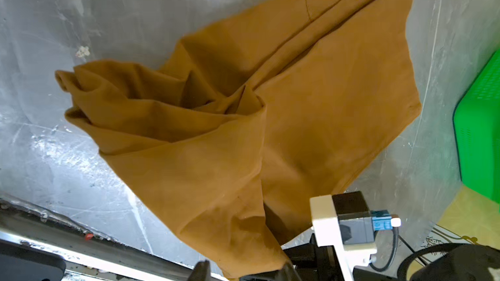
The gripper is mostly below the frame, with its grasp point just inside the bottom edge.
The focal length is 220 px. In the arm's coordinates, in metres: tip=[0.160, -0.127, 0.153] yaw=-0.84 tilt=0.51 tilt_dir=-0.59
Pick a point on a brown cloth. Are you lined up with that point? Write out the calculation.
Brown cloth: at (281, 96)
Where the gripper would land: (168, 158)
Error right in the image ≈ 0.115 m
Error up in the image ≈ 0.052 m
Image right, in the arm's axes = (cos(yaw), sin(yaw)) = (cos(-0.84), sin(-0.84)) = (0.667, -0.745)
Image up, in the arm's axes = (-sin(yaw), cos(yaw)) = (0.745, 0.667)
Move = error right × image right + error up × image up = 0.115 × (0.667, -0.745) + 0.052 × (0.745, 0.667) = (0.115, -0.051) m
Goal = tip + move = (0.160, -0.127) + (0.115, -0.051) = (0.275, -0.178) m
Length of the move = √(0.115² + (-0.051)²) = 0.126 m
Lined up (within 0.02 m)? 0.126 ≥ 0.02, so no
